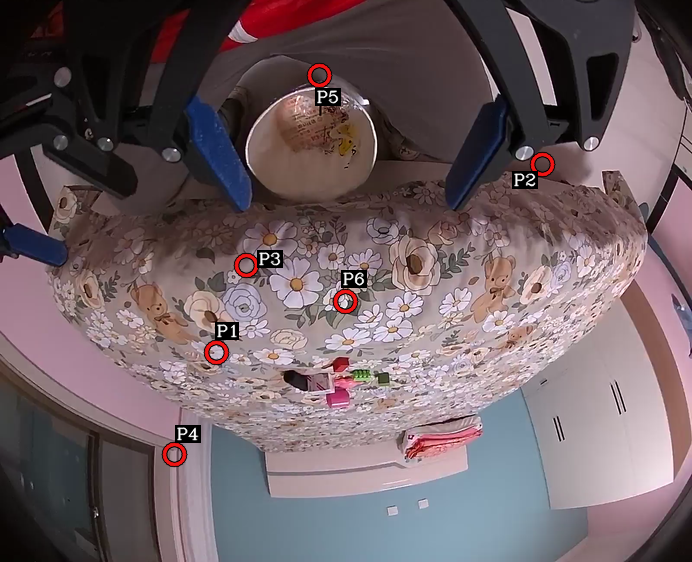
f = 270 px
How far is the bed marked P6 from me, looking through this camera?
Around 39.9 cm
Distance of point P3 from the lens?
Around 36.0 cm
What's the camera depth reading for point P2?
Around 79.0 cm
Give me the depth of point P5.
Around 56.5 cm
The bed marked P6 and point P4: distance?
Around 208.9 cm
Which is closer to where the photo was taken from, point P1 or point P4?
Point P1
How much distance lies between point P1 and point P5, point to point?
Around 72.6 cm
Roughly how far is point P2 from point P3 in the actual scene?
Around 111.8 cm
